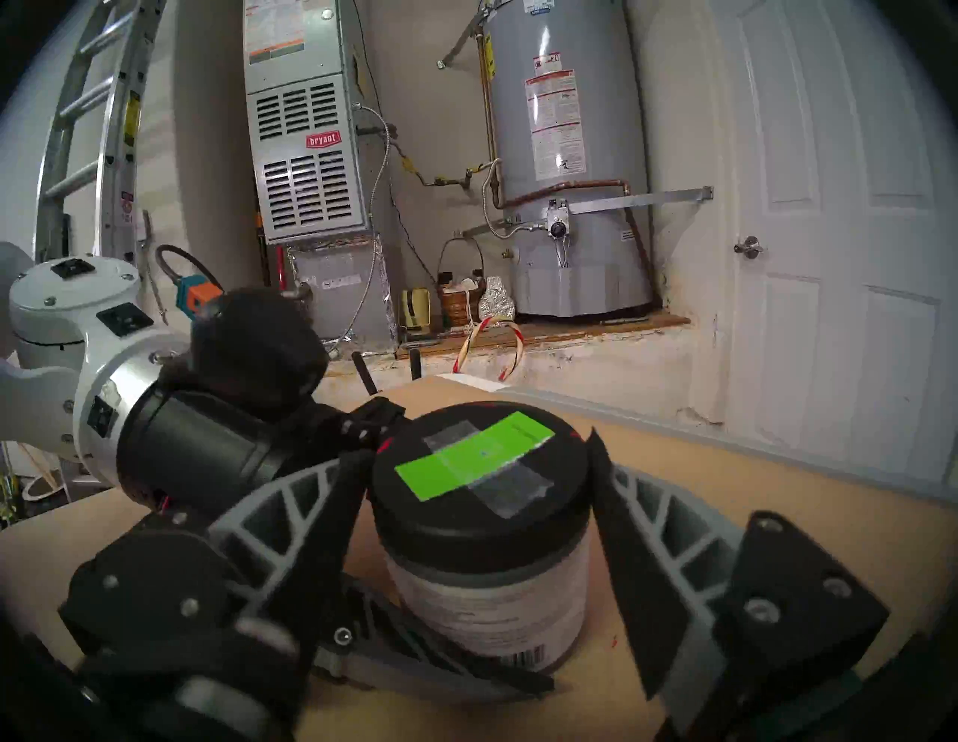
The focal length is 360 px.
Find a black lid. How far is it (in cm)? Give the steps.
Location: (482, 466)
Edges: (370, 494), (587, 482)
Size in the image = √((587 − 370)² + (494 − 482)²) = 217 px
Real size ≈ 5.9 cm
Distance = focal length × real size / size in the image = 360 × 5.9 / 217 = 9.8 cm
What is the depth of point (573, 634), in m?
0.12
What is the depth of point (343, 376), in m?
1.24
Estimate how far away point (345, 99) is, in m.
1.06
